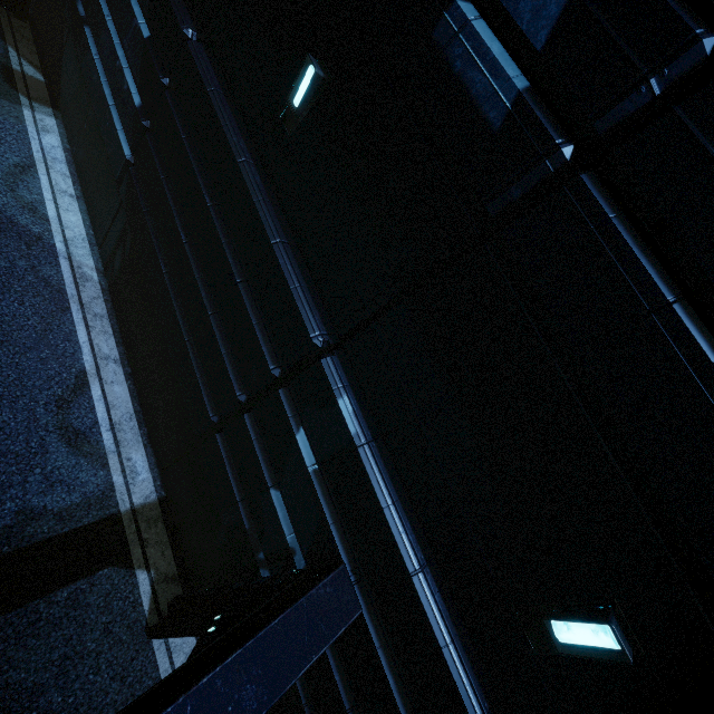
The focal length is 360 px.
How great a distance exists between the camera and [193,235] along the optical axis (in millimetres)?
6191

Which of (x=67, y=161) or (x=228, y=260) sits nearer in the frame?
(x=228, y=260)

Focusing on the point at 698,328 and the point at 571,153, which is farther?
the point at 571,153

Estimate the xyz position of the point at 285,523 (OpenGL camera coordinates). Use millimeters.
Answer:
(-1050, -2434, -5211)

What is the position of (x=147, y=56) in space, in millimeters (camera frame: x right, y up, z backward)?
(-3985, 5728, -6801)

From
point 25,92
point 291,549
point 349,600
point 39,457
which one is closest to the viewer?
point 349,600

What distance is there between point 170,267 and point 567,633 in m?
7.67

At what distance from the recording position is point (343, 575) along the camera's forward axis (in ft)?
14.3

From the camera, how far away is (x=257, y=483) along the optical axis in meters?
5.51

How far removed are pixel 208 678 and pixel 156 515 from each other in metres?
5.54

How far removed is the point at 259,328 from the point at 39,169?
30.0 ft

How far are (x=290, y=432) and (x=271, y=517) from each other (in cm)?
143

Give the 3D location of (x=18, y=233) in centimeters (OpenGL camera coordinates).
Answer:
(-784, 285, -827)

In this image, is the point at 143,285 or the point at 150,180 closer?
the point at 150,180

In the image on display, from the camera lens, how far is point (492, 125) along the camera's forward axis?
10.4 ft

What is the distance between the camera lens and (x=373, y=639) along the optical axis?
14.1ft

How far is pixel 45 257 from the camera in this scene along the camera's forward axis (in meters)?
8.44

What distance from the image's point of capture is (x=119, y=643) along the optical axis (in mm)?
6305

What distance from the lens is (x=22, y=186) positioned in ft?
29.0

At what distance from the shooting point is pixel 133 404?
830 cm

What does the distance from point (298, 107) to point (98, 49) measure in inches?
284

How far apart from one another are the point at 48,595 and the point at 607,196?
30.8 feet

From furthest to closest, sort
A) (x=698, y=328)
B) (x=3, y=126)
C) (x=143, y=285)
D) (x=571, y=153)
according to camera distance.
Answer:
(x=3, y=126), (x=143, y=285), (x=571, y=153), (x=698, y=328)
